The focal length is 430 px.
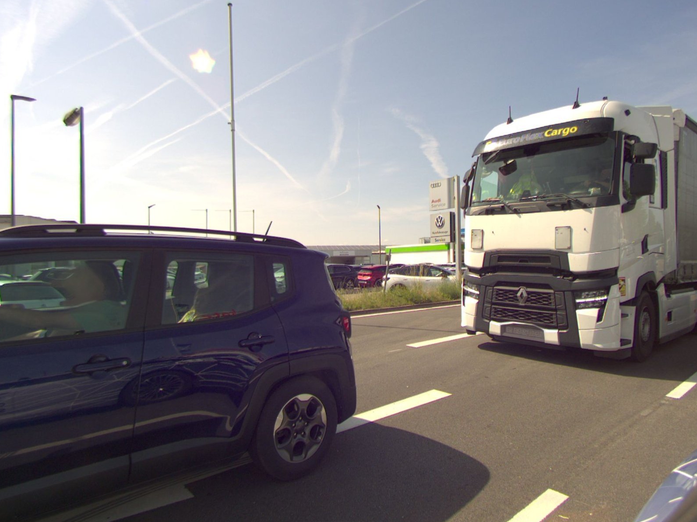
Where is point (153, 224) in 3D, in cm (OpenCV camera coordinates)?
(-118, -21, 260)

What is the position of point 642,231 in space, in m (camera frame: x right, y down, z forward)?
(4.20, -0.41, 6.29)

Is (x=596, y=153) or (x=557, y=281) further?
(x=596, y=153)

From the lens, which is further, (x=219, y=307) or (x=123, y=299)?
(x=219, y=307)

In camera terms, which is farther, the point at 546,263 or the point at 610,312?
the point at 546,263

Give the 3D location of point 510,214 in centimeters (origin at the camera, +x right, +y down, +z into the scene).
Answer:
(250, -70, 677)

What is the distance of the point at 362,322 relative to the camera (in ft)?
32.4

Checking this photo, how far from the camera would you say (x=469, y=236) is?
732 cm

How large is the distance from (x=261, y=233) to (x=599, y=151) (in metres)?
6.34

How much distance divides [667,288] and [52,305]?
9.70 m

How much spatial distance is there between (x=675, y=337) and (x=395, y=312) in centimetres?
613

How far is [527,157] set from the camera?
7.14 meters

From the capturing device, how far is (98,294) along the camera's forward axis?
2.55m

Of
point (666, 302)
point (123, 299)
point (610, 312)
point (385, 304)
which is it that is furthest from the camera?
point (385, 304)

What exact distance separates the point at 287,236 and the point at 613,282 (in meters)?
4.67

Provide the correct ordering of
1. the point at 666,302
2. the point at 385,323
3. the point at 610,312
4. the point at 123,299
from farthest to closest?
the point at 385,323 → the point at 666,302 → the point at 610,312 → the point at 123,299

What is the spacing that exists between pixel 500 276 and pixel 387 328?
9.94 ft

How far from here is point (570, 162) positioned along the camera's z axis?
7.38 meters

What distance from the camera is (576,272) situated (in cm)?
614

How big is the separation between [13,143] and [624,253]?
1966 centimetres

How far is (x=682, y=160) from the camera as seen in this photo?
296 inches

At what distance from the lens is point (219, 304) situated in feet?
12.3

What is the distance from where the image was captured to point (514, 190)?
803cm
